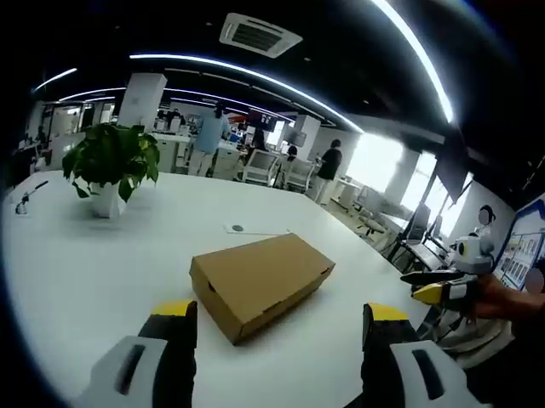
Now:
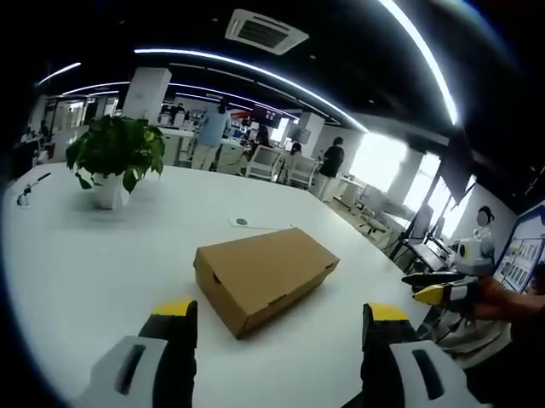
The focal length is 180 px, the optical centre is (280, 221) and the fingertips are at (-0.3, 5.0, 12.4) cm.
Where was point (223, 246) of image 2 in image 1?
[218, 254]
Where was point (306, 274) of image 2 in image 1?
[303, 279]
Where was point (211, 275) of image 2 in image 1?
[207, 284]
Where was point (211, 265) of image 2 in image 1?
[206, 274]
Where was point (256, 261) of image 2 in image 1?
[251, 268]
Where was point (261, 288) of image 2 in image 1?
[257, 295]
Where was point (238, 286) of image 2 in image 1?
[233, 294]
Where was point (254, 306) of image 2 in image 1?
[248, 314]
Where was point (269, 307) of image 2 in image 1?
[264, 314]
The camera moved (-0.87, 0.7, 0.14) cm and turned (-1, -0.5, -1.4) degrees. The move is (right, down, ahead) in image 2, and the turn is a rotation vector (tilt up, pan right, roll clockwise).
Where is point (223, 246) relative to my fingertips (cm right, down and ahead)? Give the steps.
In image 1: (218, 254)
Lens distortion: small
Corrected for the turn = (218, 254) rotated by (1, 0.5, 1.4) degrees = (219, 249)
Parallax in x = 219 - 223 = -4 px, too small to triangulate
Estimated depth ≈ 32.2 cm
Right of the camera ≈ -10.7 cm
Down from the camera ≈ 4.6 cm
Offset = (right, down, depth) - fingertips = (-10.7, 4.6, 32.2) - (-0.3, 5.0, 12.4) = (-10.4, -0.4, 19.8) cm
If I closed now, would that point be between the fingertips? no
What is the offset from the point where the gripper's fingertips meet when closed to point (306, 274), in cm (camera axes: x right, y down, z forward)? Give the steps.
In image 1: (303, 279)
Lens distortion: small
Corrected for the turn = (303, 279) rotated by (1, 0.5, 1.4) degrees = (303, 276)
Parallax in x = 303 - 306 = -3 px, too small to triangulate
Estimated depth ≈ 33.3 cm
Right of the camera ≈ 5.1 cm
Down from the camera ≈ 10.3 cm
Offset = (right, down, depth) - fingertips = (5.1, 10.3, 33.3) - (-0.3, 5.0, 12.4) = (5.4, 5.3, 20.9) cm
If I closed now, would that point be between the fingertips? no
